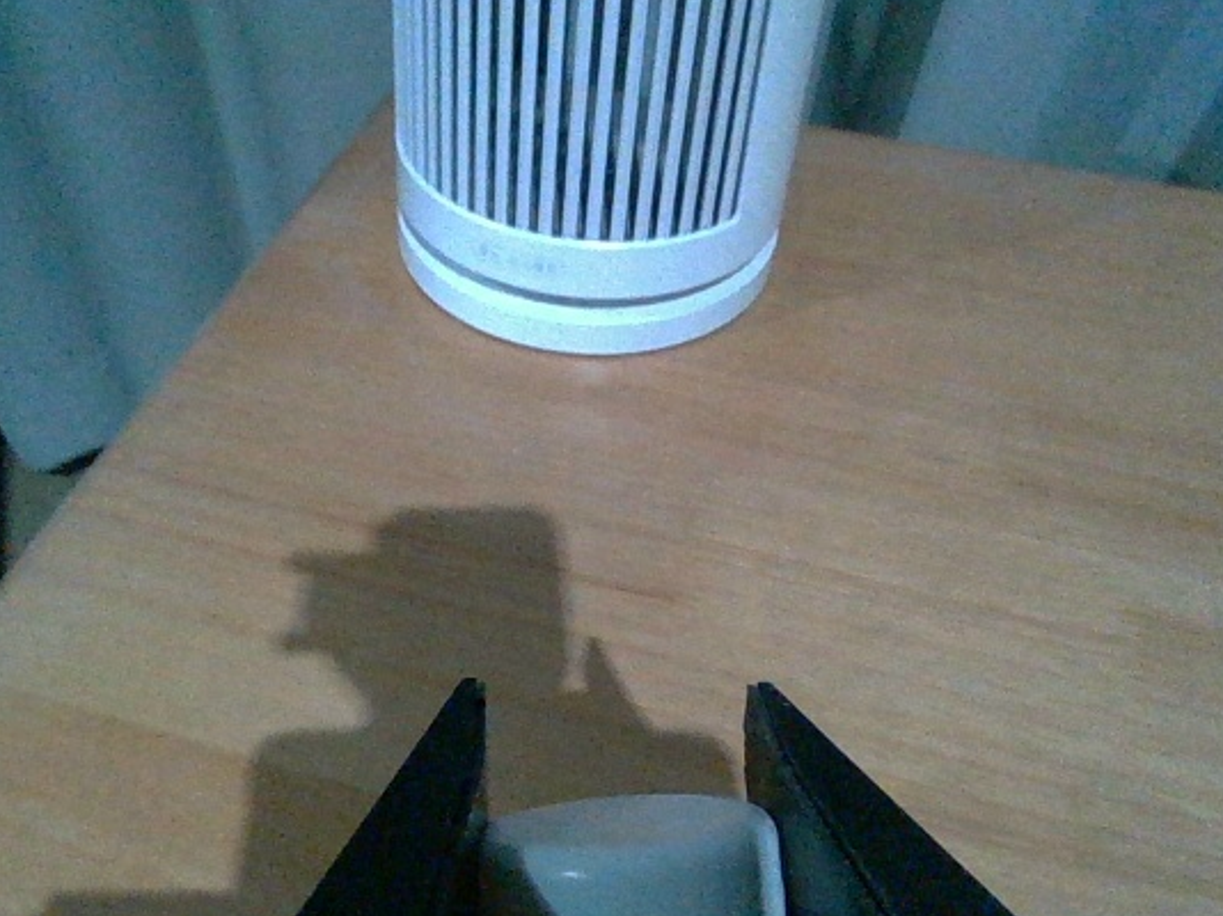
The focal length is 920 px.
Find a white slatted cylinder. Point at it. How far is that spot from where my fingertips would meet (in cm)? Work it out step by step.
Where the fingertips would meet: pixel (610, 719), depth ≈ 10.0 cm
White slatted cylinder: pixel (601, 104), depth ≈ 22.1 cm
Ahead = object depth - fingertip depth = 22.1 - 10.0 = 12.1 cm
Right of the fingertips ≈ 0.7 cm
Down from the fingertips ≈ -12.2 cm
Total distance = sqrt(ahead^2 + right^2 + down^2) = sqrt(12.1^2 + 0.7^2 + (-12.2)^2) = 17.2 cm
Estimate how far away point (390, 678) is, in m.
0.206
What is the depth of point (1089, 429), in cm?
26.7
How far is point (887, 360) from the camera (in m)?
0.283
